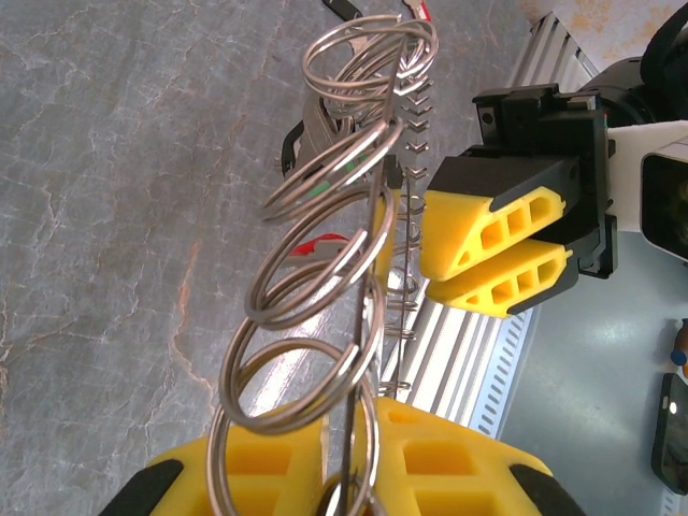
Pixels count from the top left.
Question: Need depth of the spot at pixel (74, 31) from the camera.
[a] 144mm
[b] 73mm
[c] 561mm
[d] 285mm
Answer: d

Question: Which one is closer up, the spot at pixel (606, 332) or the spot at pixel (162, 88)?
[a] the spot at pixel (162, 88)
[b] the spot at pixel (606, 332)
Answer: a

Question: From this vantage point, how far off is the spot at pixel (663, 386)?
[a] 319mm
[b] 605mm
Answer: b

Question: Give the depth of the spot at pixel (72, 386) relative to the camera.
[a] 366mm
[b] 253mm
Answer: b

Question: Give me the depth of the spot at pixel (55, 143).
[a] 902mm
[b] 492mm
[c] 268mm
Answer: c

